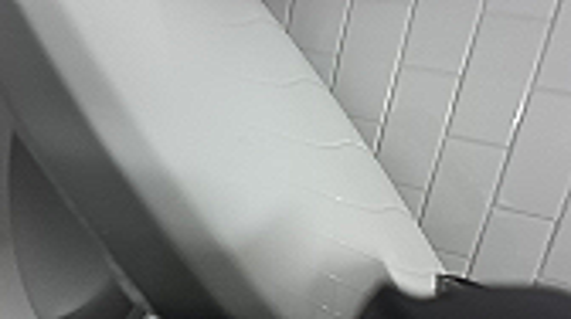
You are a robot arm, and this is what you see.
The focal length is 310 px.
Estimate depth: pixel (331, 42). Reply in plain English.
15.6 in or so.
What's the depth of pixel (494, 22) in this frame? Reply in plain English.
Maybe 13.4 in.
I want to know how far pixel (460, 79) is from the camera. Reply in plain English.
Its depth is about 14.2 in.
Kindly provide the distance between pixel (494, 22) and pixel (331, 42). Reply in plain English.
approx 7.2 in
Give me the depth of pixel (545, 212). Reply in plain English.
I'd estimate 14.0 in.
What's the depth to pixel (548, 86)? Reply in plain English.
About 13.3 in.
what's the real distance pixel (565, 130) to pixel (545, 212)
Reply in plain English.
Best guess: 3.8 in.
Pixel (548, 86) is how far from pixel (460, 79)? Reply in plain English.
Roughly 3.5 in.
